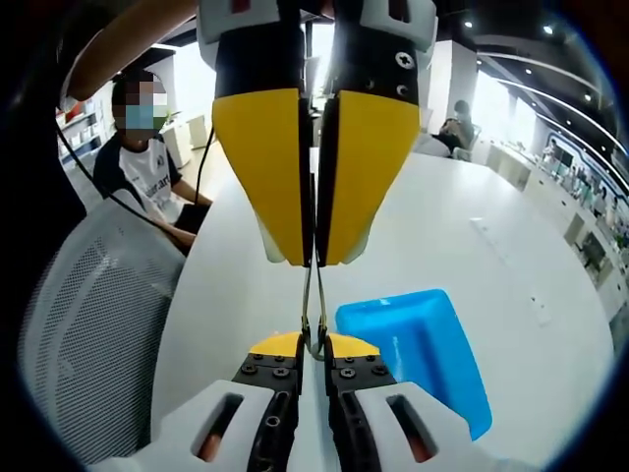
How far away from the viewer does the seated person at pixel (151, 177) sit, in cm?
It's 57.0 cm away.
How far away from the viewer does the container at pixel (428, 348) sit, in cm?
It's 18.4 cm away.
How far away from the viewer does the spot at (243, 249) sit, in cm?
It's 30.5 cm away.
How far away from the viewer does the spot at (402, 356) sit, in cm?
It's 18.3 cm away.
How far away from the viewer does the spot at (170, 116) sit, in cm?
It's 259.7 cm away.
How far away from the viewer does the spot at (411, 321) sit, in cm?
It's 20.9 cm away.
